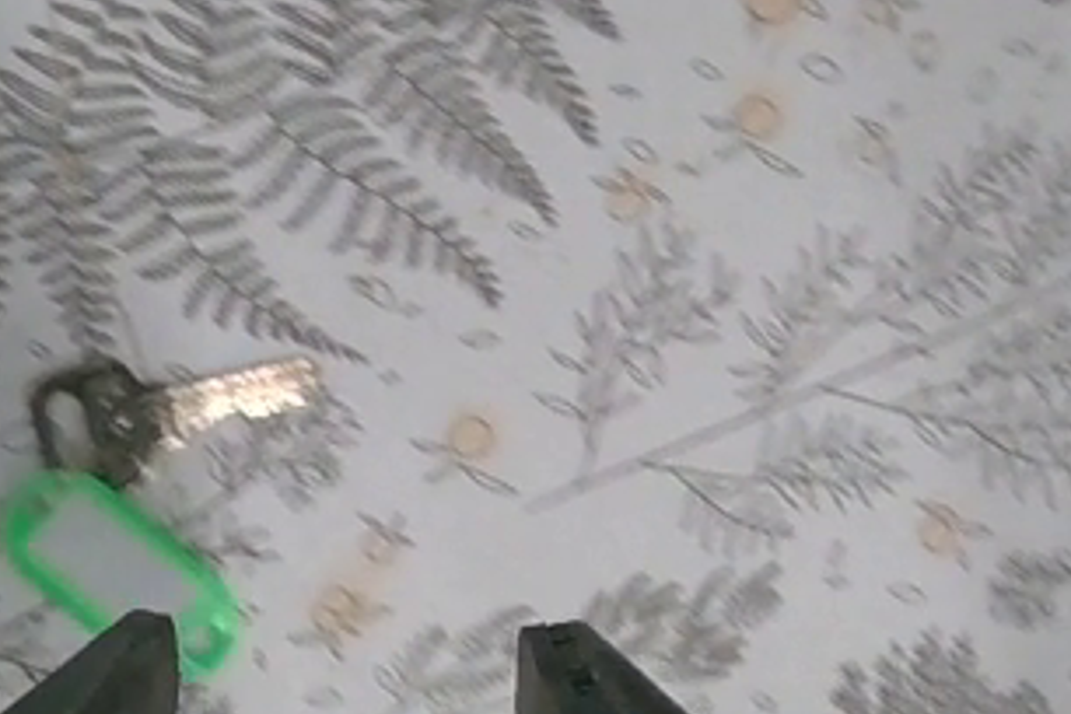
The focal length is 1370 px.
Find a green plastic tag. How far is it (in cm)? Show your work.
Location: (89, 547)
Opposite edges: (16, 496), (226, 654)
Apparent size = sqrt((226 - 16)**2 + (654 - 496)**2) = 263 px
Physical size ~ 4.8 cm
Depth = focal length * physical size / apparent size = 1370 * 4.8 / 263 = 25.0 cm
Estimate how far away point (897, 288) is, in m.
0.28
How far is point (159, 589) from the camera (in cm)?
25.0
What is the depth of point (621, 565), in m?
0.27
